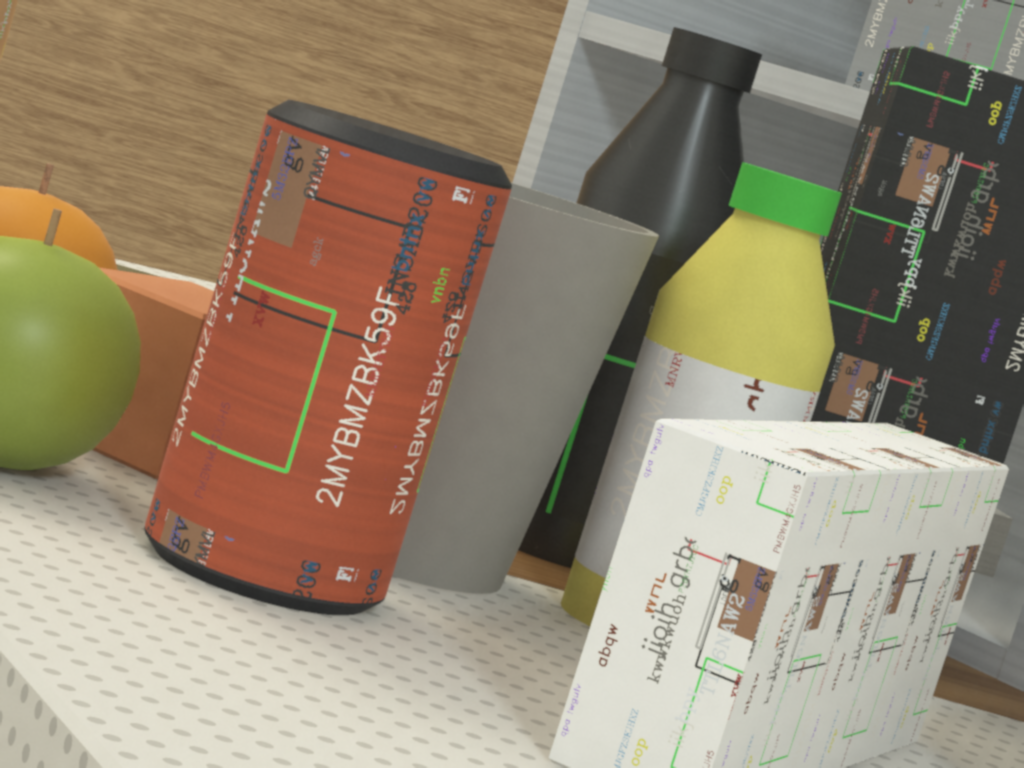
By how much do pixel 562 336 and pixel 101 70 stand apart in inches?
141.14

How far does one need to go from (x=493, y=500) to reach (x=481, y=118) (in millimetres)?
3585

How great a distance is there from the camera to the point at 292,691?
1.932 ft

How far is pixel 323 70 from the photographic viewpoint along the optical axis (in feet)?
13.967

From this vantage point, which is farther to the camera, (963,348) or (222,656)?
(963,348)

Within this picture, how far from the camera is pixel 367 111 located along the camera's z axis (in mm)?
4275

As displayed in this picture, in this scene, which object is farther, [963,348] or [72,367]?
[963,348]

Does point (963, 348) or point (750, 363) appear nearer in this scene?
point (750, 363)

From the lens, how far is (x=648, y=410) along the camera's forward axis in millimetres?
752

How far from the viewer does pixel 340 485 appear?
659 millimetres

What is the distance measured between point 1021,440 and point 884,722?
43.2 cm

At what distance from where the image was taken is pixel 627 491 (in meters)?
0.754

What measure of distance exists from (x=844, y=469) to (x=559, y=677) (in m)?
0.120

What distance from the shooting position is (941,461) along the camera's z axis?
68.4 centimetres

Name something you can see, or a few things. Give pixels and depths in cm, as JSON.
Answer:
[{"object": "box", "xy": [778, 597], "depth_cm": 58.2}]

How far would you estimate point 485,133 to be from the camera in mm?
4301

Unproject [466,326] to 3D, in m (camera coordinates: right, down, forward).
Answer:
(-0.012, -0.015, 0.677)

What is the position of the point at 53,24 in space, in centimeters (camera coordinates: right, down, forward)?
(-73.4, -57.6, 420.0)
